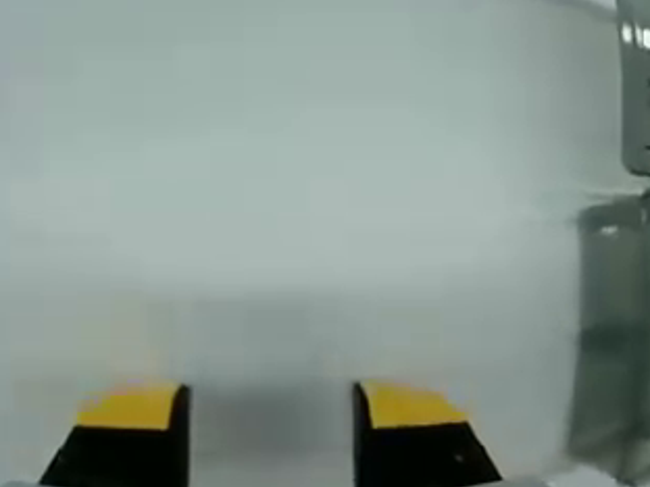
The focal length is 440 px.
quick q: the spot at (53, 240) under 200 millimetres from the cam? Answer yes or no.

yes

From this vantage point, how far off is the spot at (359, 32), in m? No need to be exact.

Around 0.15 metres.

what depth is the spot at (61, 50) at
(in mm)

I'd say 129 millimetres.

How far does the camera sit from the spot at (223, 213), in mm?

Around 140 millimetres.

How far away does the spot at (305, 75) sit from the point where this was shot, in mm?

About 148 millimetres.

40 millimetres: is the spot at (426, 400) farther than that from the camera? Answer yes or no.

yes

